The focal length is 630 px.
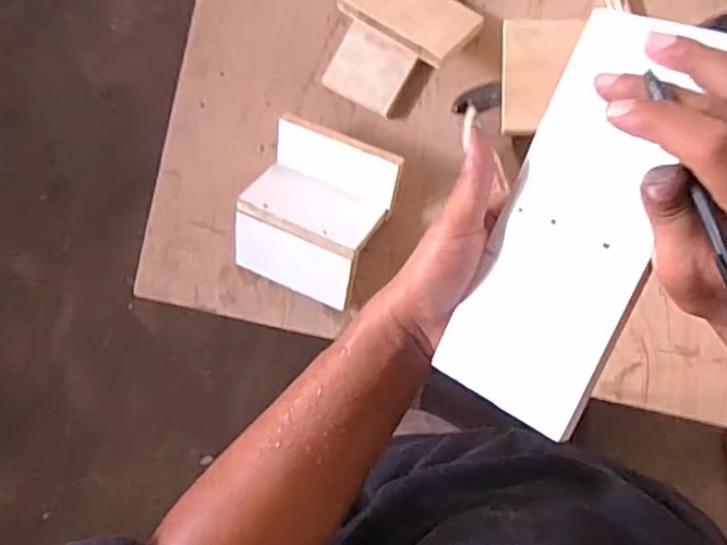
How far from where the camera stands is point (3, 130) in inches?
61.79

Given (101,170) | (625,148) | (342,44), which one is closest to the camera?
(625,148)

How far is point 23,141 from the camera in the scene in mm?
1552

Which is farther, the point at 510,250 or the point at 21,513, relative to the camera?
the point at 21,513

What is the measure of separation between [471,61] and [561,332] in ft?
1.544

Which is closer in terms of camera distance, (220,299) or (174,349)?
(220,299)

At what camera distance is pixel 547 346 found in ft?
1.138

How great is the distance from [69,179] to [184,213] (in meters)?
0.871

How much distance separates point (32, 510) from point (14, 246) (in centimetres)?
63.6

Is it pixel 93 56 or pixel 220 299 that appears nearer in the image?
pixel 220 299

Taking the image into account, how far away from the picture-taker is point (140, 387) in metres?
1.580

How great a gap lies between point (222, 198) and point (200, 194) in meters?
0.030

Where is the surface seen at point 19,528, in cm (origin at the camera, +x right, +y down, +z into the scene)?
(-81.9, 61.0, 155.6)

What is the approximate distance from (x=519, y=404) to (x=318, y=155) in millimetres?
439

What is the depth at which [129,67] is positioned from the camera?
150.6 centimetres

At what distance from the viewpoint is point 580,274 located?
0.340m

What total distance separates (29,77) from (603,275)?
1629mm

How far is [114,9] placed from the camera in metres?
1.537

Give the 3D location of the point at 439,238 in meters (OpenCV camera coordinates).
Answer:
(0.044, -0.020, 0.364)

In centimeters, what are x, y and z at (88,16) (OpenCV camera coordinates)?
(-66.0, -61.6, 156.4)

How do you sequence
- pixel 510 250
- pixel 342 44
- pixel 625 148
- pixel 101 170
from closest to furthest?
pixel 625 148 → pixel 510 250 → pixel 342 44 → pixel 101 170

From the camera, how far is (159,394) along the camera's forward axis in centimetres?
157.7

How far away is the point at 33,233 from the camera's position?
5.000 ft
